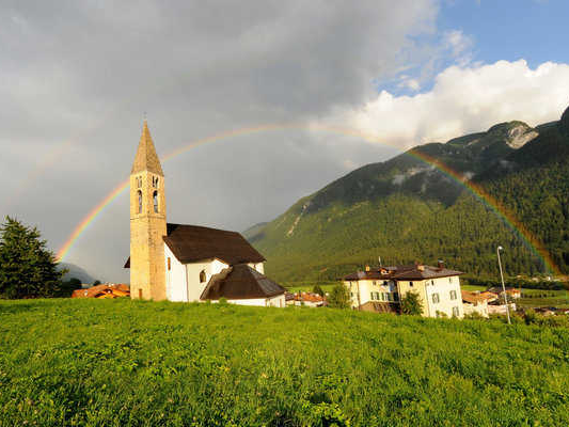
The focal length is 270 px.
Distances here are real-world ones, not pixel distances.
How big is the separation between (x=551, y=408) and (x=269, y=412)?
4621mm

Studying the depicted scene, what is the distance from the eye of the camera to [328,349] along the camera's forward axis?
773cm

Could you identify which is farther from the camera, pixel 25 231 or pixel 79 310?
pixel 25 231

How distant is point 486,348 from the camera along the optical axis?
7.95m

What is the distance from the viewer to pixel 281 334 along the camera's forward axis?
32.3ft

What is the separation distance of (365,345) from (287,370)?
3.49 meters

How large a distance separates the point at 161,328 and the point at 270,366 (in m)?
6.58

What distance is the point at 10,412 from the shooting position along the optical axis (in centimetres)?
331

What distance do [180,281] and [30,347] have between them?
2305 centimetres

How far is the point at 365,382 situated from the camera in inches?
210

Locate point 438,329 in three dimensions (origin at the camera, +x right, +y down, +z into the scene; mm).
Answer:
(5871, 4473, 10840)

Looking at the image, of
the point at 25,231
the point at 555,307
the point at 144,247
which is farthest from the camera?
the point at 555,307

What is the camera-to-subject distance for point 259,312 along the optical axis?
16339 mm

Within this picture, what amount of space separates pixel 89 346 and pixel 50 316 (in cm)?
829

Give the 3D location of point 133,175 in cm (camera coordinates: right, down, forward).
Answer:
(-1732, -428, 3055)

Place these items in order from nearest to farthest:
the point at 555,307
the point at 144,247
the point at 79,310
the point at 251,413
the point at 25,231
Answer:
the point at 251,413
the point at 79,310
the point at 144,247
the point at 25,231
the point at 555,307

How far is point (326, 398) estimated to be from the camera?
4.61 metres

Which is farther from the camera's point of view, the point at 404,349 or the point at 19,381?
the point at 404,349

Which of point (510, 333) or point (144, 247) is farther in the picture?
point (144, 247)

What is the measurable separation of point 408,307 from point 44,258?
49.6 m

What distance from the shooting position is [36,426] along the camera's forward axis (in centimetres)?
304

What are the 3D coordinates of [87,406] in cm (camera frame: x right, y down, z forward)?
(-279, 272, 372)

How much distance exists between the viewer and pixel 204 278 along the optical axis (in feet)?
105
